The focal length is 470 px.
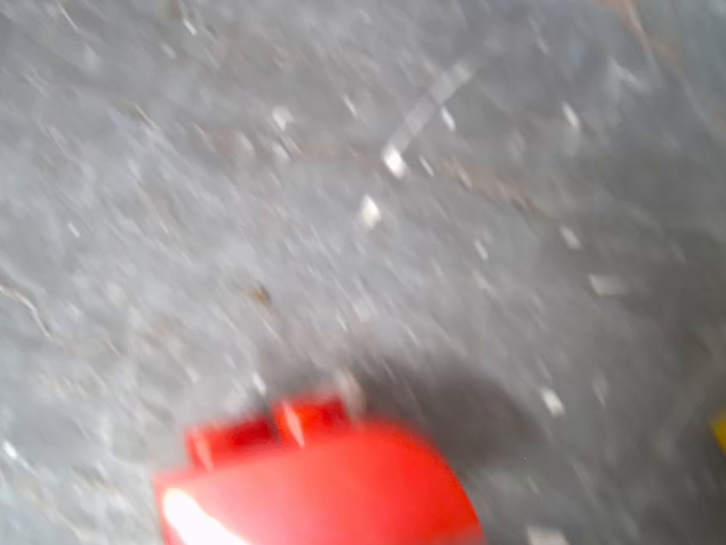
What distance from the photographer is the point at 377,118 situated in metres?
0.111

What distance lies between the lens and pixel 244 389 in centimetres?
10.2

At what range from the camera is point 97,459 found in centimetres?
10.3

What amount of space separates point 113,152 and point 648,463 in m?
0.136

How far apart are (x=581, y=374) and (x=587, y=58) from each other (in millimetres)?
65

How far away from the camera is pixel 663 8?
0.108 m

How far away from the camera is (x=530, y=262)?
10.1cm

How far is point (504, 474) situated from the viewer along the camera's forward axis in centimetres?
9.3

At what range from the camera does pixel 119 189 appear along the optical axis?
11.5 centimetres

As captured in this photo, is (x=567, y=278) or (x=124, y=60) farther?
(x=124, y=60)

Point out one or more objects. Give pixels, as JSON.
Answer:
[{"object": "loose red studded brick", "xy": [320, 516]}]

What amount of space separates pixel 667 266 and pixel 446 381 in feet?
0.168

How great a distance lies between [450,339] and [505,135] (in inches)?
1.73

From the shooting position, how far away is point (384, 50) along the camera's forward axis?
0.373 feet

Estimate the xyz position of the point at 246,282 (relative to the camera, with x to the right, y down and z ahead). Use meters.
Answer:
(-0.026, 0.003, 0.107)

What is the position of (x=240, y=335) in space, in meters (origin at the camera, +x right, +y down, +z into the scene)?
(-0.027, 0.014, 0.105)

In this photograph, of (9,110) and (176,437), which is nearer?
(176,437)
